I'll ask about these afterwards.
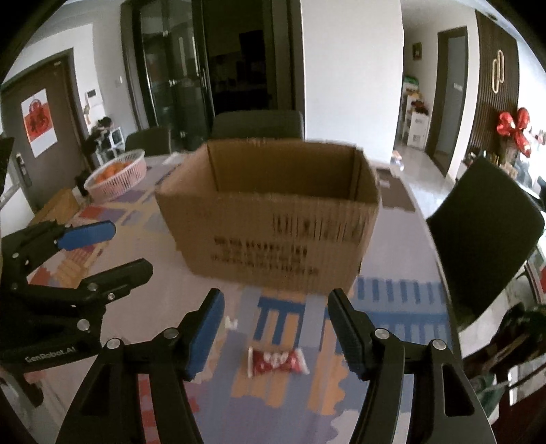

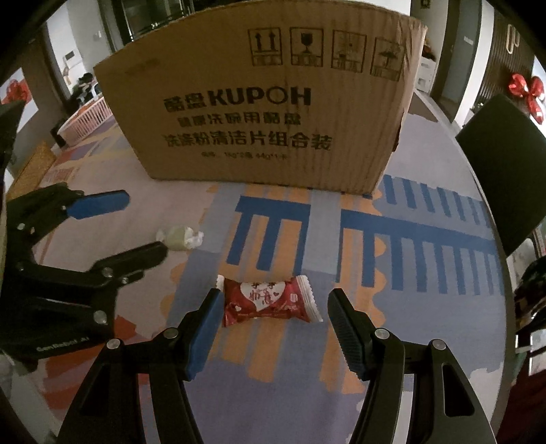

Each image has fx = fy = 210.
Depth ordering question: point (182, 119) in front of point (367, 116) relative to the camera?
Nope.
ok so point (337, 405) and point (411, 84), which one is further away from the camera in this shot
Point (337, 405).
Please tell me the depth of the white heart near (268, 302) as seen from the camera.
4.6 in.
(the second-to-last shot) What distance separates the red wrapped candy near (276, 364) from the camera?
7.5 in.
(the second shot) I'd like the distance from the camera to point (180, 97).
4.3 in.
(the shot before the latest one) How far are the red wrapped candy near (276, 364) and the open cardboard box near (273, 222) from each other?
5.8 in.
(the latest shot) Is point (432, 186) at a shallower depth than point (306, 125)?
Nope.
